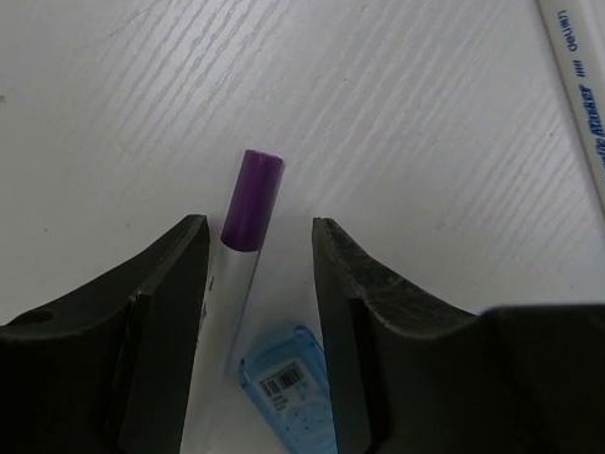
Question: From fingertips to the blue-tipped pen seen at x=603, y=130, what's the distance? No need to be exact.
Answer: Close to 11 centimeters.

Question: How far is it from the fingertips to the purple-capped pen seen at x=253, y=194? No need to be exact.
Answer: 1 centimeter.

